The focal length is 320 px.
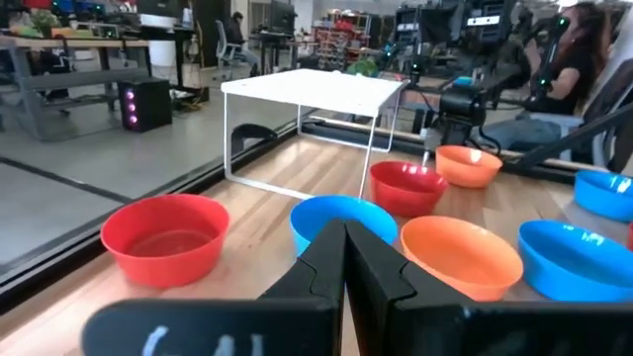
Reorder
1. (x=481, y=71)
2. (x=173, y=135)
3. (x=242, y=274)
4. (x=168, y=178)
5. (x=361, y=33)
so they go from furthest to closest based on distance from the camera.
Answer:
(x=361, y=33) > (x=173, y=135) > (x=168, y=178) > (x=481, y=71) > (x=242, y=274)

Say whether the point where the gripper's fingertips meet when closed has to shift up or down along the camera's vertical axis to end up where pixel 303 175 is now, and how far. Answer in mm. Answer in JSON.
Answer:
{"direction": "up", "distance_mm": 31}

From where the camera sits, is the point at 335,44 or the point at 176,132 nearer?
the point at 176,132

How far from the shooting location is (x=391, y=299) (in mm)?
60

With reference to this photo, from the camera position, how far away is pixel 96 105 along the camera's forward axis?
11.586 feet

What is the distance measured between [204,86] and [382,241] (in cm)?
403.0

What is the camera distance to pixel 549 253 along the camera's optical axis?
0.39 metres

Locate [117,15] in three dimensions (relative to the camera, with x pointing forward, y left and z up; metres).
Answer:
(2.991, 1.897, 1.576)

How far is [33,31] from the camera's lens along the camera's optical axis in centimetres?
215.2

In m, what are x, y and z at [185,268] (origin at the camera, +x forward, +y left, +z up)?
(0.295, 0.123, -0.079)

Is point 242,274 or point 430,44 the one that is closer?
point 242,274

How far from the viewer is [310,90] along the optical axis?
18.08 inches

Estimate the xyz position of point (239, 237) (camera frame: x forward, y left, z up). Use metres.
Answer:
(0.382, 0.094, -0.066)

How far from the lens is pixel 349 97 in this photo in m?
0.44

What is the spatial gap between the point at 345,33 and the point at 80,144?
281.9 cm

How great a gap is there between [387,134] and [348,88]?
27.3 centimetres

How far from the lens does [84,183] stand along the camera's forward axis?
2.03 meters

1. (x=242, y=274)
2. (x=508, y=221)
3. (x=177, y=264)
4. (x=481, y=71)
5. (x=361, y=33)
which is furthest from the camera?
(x=361, y=33)

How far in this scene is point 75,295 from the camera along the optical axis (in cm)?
28.2

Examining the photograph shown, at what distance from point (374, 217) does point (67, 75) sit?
122.53 inches

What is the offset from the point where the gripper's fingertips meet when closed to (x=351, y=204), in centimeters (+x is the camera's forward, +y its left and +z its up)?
(28.7, -3.1, -0.8)

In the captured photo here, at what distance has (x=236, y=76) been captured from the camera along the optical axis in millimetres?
4004

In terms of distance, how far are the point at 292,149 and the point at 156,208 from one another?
0.35 meters

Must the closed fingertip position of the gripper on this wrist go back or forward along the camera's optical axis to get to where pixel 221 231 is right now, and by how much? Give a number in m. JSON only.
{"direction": "forward", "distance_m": 0.240}

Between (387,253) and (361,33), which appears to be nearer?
(387,253)

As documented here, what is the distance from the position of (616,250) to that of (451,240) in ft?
0.60

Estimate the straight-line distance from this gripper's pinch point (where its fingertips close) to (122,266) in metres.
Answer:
0.26
